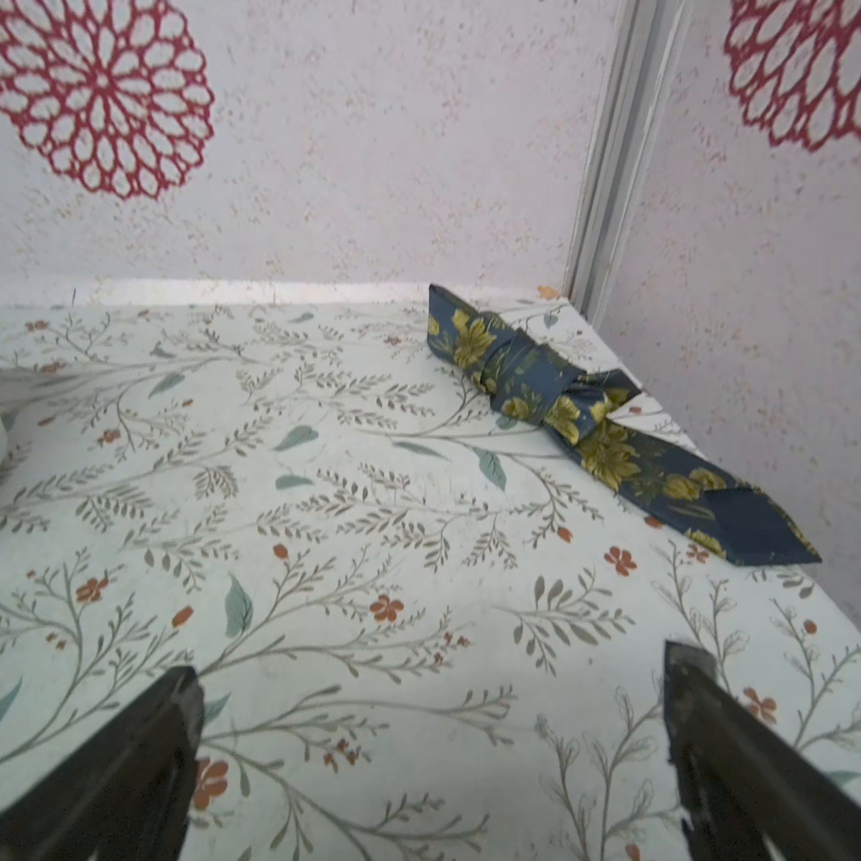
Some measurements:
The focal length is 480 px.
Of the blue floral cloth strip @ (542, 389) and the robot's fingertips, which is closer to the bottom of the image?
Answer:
The robot's fingertips.
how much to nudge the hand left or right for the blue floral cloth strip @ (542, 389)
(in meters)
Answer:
0.070 meters to the right.
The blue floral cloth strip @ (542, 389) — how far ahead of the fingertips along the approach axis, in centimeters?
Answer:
23.5 centimeters.
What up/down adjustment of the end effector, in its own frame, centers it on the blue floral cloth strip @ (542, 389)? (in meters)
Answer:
0.038 meters down.
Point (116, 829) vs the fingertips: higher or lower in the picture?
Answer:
Lower.
